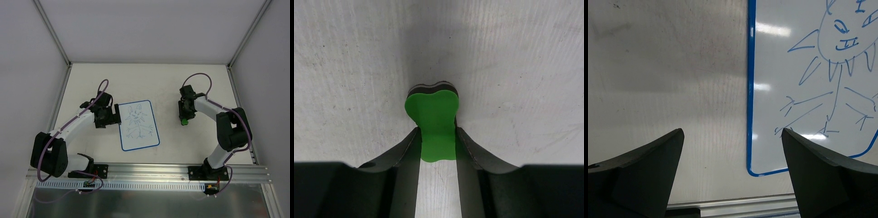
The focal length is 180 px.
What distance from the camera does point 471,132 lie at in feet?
0.542

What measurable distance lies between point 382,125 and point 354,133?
2.9 cm

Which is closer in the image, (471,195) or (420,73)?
(471,195)

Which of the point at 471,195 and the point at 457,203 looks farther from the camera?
the point at 457,203

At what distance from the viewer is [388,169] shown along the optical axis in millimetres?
63

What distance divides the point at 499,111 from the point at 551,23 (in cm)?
7.2

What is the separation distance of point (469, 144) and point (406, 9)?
92 millimetres

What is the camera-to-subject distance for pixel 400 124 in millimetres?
159

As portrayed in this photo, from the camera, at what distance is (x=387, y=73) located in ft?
0.434

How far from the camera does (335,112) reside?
15.1 cm

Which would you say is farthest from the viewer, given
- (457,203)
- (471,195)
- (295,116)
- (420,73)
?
(457,203)

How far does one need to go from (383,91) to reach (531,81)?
0.383 feet

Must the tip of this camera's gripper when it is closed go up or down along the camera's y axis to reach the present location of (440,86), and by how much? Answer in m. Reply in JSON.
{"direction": "up", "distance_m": 0.036}

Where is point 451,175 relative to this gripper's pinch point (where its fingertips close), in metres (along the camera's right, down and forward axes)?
(0.015, 0.054, 0.049)

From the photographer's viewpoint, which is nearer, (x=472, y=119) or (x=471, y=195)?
(x=471, y=195)

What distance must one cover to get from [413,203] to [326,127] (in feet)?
0.363

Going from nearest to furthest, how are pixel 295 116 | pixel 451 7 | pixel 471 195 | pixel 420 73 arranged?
pixel 471 195, pixel 451 7, pixel 420 73, pixel 295 116

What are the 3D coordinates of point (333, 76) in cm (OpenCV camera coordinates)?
(-8.0, -2.6, 13.3)

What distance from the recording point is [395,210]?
73mm

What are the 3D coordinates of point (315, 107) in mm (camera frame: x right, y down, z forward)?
(-105, -3, 148)

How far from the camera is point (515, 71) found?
0.133 metres

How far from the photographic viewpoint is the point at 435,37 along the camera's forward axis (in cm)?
11.9

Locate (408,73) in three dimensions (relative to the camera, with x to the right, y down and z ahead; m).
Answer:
(-0.024, -0.029, 0.132)

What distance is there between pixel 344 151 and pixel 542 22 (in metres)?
0.201

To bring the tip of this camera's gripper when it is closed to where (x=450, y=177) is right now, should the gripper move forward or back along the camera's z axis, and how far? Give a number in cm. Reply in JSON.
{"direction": "forward", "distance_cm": 5.2}

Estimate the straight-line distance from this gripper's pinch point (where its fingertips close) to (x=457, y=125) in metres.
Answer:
0.021

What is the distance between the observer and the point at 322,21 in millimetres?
112
